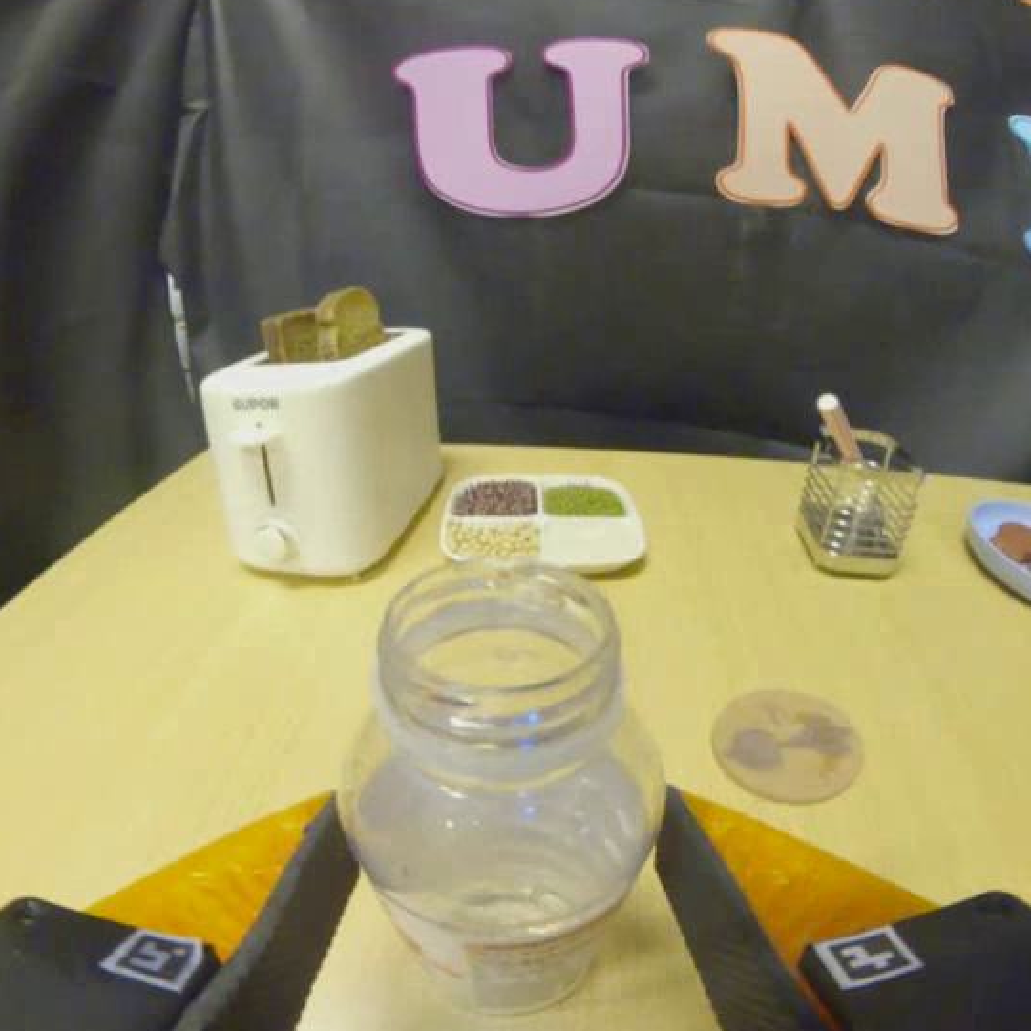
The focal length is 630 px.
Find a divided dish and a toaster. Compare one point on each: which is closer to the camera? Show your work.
Divided dish: pixel (543, 522), depth ~ 46.5 cm
Toaster: pixel (323, 449), depth ~ 35.4 cm
Compare the depths: 35.4 < 46.5
Closer to the camera: toaster
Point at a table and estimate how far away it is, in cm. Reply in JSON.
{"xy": [113, 694], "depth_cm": 30.6}
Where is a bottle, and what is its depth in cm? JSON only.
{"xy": [503, 808], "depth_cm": 10.2}
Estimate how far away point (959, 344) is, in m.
0.643
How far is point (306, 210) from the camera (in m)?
0.612
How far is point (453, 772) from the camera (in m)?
0.099
